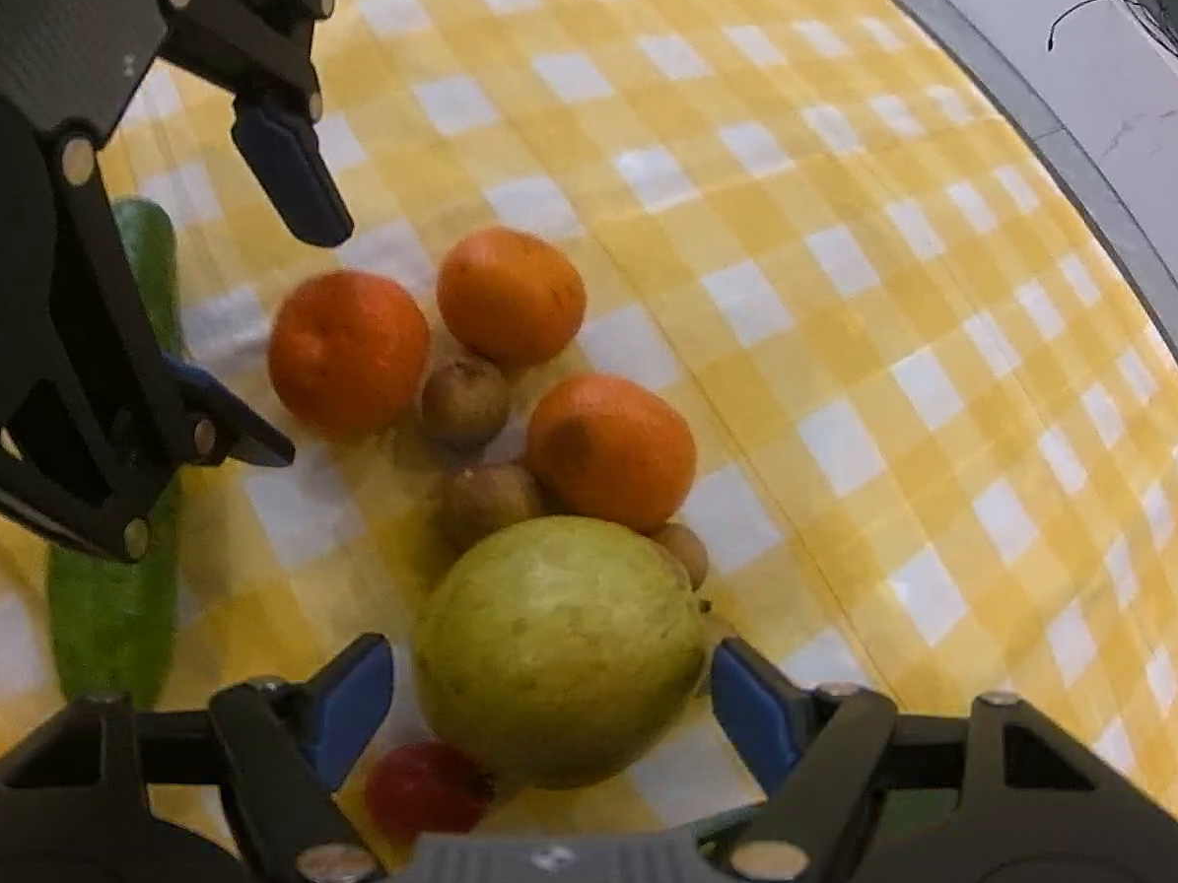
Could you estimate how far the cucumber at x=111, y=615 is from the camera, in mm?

Somewhere near 150 mm.

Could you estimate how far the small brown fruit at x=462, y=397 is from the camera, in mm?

Somewhere near 198 mm.

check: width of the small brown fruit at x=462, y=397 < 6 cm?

yes

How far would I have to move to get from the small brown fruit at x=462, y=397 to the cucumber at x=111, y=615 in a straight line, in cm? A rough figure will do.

I get 11 cm.

